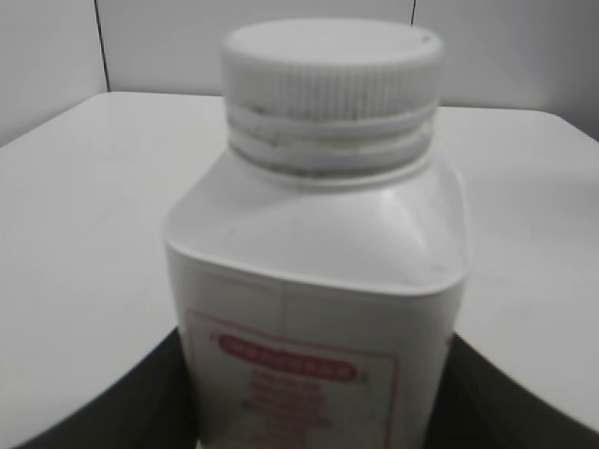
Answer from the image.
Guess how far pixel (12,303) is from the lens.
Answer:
253 millimeters
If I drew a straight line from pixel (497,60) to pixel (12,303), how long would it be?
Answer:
584 millimeters
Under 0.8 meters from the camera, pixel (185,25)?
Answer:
yes
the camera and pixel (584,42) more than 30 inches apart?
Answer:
no
